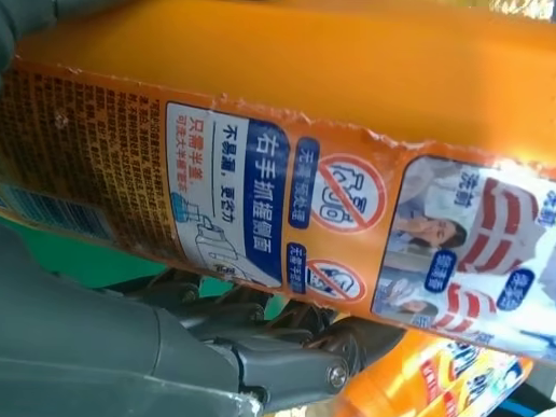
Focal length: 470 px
distance camera to the spot at (504, 144)	8.1 cm
distance from the spot at (420, 363) to the spot at (376, 112)	38.5 cm
camera-to-spot at (504, 194) distance	8.2 cm
foreground pick, the spot at (376, 112) vs the spot at (420, 363)	the spot at (376, 112)
camera-to-spot at (421, 370) distance	41.9 cm
depth at the spot at (528, 160)	8.0 cm
measured depth of the spot at (373, 61)	8.7 cm
